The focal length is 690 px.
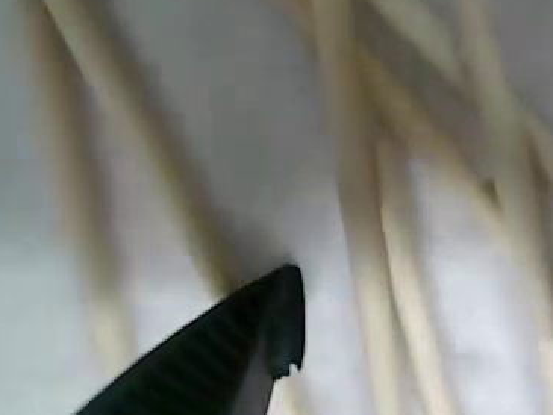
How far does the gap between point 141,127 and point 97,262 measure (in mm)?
28

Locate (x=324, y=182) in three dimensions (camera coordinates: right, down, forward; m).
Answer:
(0.009, -0.005, 0.124)

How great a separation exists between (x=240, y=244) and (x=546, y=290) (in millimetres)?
60

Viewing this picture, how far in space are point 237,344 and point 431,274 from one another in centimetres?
4.2

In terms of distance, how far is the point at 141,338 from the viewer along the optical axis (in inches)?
5.43

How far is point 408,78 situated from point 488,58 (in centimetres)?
1.4

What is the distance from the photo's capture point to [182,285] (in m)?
0.133

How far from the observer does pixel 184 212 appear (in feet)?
0.414

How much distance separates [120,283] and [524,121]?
8.0 centimetres

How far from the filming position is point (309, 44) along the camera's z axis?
0.114 m

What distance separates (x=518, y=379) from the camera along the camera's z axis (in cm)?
14.2

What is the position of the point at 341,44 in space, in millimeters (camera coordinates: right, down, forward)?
(11, -27, 112)

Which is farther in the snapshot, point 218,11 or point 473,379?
point 473,379

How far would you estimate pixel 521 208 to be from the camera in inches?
4.88

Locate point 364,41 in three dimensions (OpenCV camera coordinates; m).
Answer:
(0.015, -0.028, 0.115)

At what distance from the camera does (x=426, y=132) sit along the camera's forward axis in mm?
120

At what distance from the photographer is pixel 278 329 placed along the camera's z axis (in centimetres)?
12.1

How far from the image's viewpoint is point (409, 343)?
137 mm
